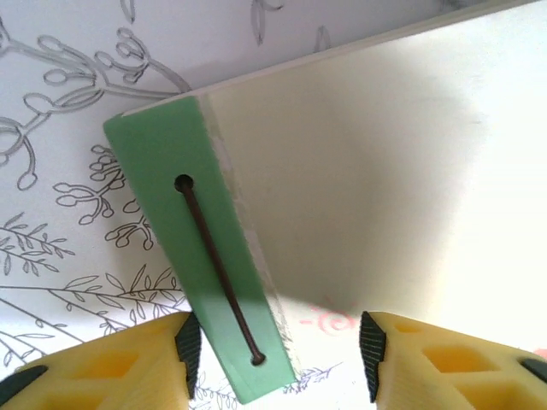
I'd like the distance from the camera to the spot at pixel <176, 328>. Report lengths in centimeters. 8.0 centimeters.
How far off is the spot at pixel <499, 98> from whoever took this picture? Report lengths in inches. 4.3 inches.
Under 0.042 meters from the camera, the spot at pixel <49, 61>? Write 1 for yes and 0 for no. 0
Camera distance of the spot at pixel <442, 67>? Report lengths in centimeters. 10.0 centimeters.
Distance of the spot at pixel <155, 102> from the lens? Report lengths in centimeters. 8.3 centimeters.
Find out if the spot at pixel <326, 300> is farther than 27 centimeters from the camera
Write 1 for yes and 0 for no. 0
